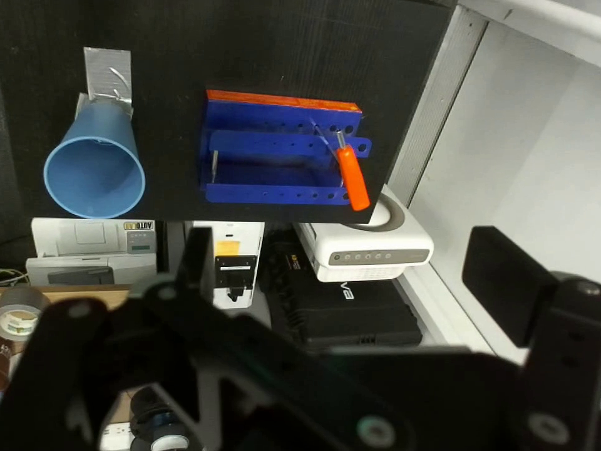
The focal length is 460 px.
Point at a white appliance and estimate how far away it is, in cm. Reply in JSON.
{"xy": [368, 251], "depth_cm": 146.3}
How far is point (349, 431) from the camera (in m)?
0.066
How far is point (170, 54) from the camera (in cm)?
48.7
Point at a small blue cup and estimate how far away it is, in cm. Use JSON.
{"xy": [92, 166], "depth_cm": 49.0}
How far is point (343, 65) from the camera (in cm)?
52.4
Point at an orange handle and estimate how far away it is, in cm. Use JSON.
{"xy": [346, 155], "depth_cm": 41.8}
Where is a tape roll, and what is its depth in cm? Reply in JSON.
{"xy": [20, 304], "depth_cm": 90.3}
